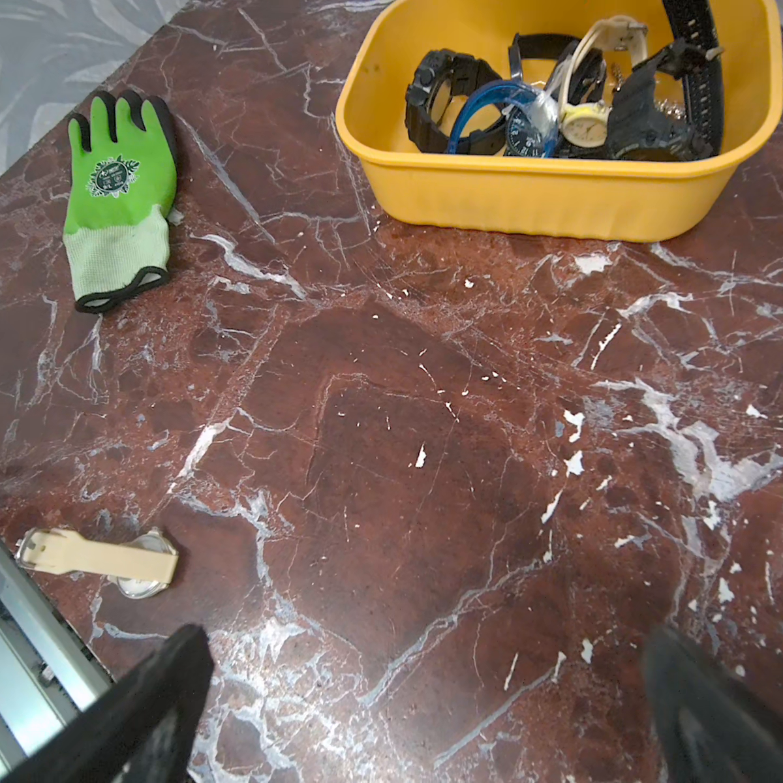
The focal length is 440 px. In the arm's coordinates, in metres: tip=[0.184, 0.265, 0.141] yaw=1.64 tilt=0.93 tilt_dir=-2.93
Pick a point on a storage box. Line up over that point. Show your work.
Storage box: at (523, 198)
Spot straight below the gripper: (478, 635)
Gap right in the picture ≈ 0.040 m
Gap up in the picture ≈ 0.213 m
Picture right, in the arm's axes = (cos(yaw), sin(yaw)) = (cos(1.64), sin(1.64)) = (-0.069, 0.998)
Picture up, in the arm's axes = (-sin(yaw), cos(yaw)) = (-0.998, -0.069)
Move = gap right * picture right + gap up * picture up = 0.040 * (-0.069, 0.998) + 0.213 * (-0.998, -0.069) = (-0.215, 0.025) m
New position = tip + move = (0.184, 0.265) + (-0.215, 0.025) = (-0.031, 0.290) m
Length of the move = sqrt((-0.215)^2 + 0.025^2) = 0.216 m
Already lined up (within 0.02 m)? 0.216 >= 0.02, so no
